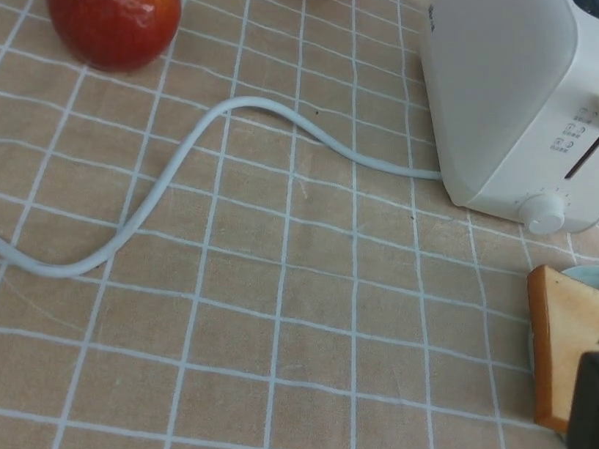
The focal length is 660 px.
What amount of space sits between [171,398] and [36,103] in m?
0.20

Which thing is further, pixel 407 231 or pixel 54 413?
pixel 407 231

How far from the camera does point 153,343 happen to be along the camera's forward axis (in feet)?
1.17

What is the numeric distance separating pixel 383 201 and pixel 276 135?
0.09 meters

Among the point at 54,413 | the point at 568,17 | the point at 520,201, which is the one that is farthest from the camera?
the point at 520,201

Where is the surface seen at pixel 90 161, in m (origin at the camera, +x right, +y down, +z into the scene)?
(-0.124, -0.038, 0.413)

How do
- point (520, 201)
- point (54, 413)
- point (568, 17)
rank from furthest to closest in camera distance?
1. point (520, 201)
2. point (568, 17)
3. point (54, 413)

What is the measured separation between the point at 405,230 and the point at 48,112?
0.809ft

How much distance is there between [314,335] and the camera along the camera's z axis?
39.5 cm

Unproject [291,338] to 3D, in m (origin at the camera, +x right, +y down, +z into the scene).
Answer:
(-0.005, 0.067, 0.388)

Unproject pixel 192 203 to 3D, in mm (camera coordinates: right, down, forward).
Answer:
(-66, -13, 421)

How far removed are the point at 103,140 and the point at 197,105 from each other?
0.08 m

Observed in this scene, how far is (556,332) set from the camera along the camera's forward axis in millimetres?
413

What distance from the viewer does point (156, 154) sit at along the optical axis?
1.426 feet

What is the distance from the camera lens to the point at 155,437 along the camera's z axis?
32.8 cm

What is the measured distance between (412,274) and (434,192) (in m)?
0.09

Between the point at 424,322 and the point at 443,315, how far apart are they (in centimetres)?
1.8

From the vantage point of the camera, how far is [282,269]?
41.5 centimetres

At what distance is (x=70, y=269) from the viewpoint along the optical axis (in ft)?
1.19

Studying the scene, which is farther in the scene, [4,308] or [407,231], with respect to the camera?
[407,231]

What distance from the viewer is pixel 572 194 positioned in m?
0.46

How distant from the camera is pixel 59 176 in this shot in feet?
1.31
